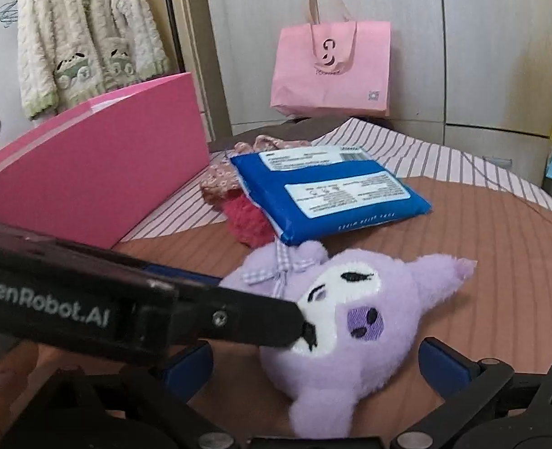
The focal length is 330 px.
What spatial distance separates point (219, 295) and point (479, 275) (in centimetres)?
15.5

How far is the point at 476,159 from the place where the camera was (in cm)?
30.2

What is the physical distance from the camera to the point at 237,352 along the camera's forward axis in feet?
0.52

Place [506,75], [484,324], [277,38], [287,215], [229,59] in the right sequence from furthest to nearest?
1. [229,59]
2. [277,38]
3. [506,75]
4. [287,215]
5. [484,324]

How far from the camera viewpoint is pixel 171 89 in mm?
308

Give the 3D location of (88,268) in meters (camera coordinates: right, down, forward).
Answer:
(-0.044, 0.009, 0.070)

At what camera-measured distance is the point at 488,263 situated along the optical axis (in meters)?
0.18

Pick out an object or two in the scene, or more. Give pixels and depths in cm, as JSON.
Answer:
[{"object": "pink box", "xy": [97, 174], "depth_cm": 24.6}]

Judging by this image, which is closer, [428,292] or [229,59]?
[428,292]

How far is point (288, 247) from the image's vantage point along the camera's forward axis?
0.17 m

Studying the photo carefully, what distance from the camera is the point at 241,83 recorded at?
1050 millimetres

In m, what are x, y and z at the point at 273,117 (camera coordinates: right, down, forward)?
(-0.013, -0.351, 1.075)

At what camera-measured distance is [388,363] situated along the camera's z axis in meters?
0.12

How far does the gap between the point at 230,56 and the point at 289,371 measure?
3.566 feet

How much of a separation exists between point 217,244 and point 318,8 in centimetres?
88.1

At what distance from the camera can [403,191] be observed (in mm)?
227

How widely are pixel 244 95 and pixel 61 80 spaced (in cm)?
62.8

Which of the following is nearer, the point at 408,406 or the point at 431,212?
the point at 408,406
